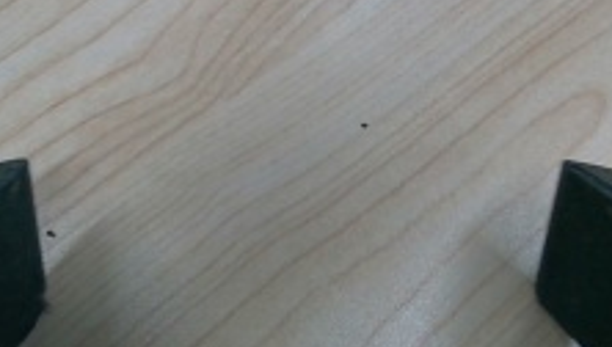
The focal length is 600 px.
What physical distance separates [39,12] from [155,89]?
0.03 meters

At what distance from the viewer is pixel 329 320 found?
98 millimetres

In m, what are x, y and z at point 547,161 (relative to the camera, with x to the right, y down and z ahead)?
(0.045, -0.002, 0.116)

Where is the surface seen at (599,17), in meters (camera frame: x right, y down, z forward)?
(0.061, -0.033, 0.134)

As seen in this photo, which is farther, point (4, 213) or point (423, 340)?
point (423, 340)

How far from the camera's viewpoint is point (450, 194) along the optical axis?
11.1cm

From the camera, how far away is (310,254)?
103 mm

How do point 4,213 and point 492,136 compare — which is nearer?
point 4,213

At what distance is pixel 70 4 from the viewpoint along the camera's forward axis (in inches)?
4.83

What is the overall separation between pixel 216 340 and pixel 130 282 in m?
0.02

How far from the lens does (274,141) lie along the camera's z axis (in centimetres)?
11.2

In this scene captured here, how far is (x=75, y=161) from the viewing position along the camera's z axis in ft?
0.35

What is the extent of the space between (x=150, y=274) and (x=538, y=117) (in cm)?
7.9

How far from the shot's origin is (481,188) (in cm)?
11.2

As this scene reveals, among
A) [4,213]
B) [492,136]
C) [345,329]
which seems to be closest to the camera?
[4,213]

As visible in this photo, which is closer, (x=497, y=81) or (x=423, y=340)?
(x=423, y=340)

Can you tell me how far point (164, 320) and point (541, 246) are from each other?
0.218 ft

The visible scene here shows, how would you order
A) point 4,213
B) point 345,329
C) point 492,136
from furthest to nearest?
1. point 492,136
2. point 345,329
3. point 4,213

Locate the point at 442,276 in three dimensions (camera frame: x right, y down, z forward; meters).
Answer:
(0.023, 0.018, 0.103)

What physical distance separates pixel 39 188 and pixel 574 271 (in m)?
0.09

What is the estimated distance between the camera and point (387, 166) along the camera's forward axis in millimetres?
112

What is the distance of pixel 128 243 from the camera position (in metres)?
0.10

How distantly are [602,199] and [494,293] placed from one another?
2.7 cm
